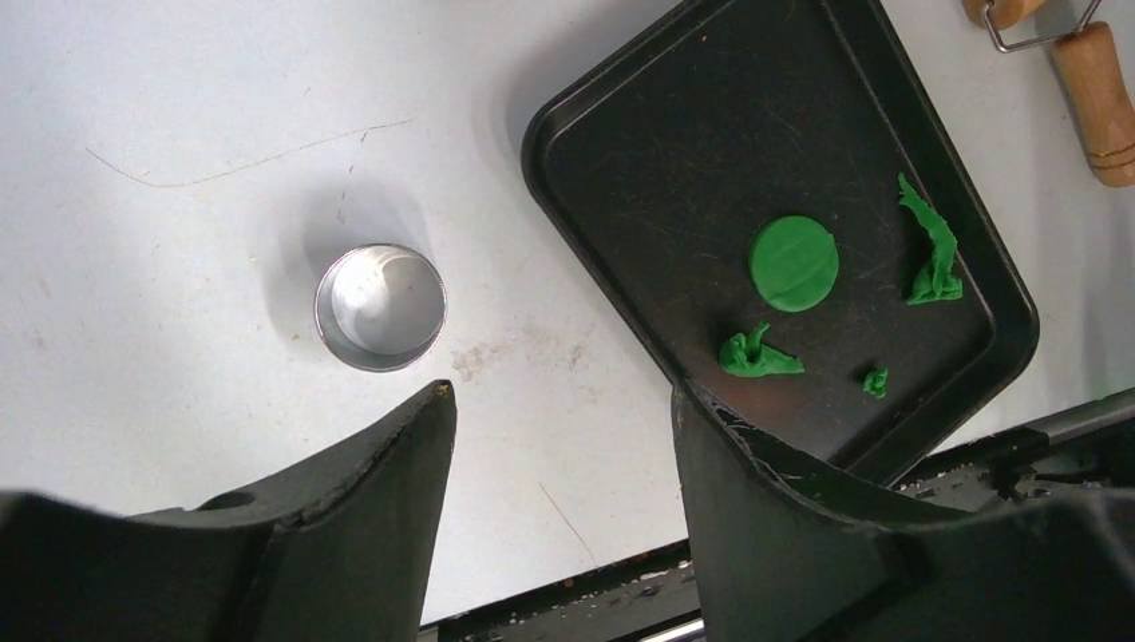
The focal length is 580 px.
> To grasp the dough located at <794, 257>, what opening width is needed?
Approximately 6 cm
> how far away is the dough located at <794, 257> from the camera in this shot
Approximately 38 cm
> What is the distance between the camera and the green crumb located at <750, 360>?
Approximately 38 cm
